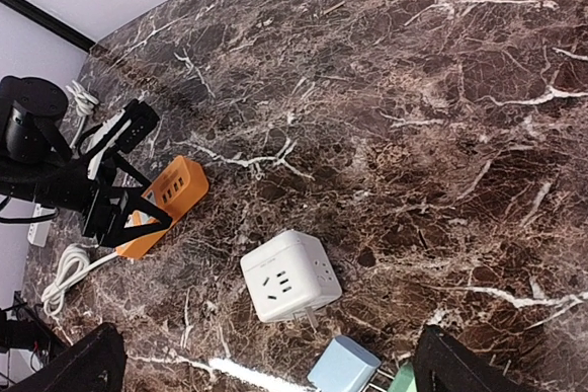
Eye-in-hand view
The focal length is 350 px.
For alignment with the orange power strip, is a left correction of the hand required? Yes or no?
yes
Calculate the gripper-frame translation, excluding approach, that aligns the gripper with the blue block.
6 cm right / 14 cm down
Distance from the jaw tips to the orange power strip along the approach axis?
28 cm
After a 4 cm push forward along its pointing axis, is the end effector still shy of the blue block? Yes or no?
yes
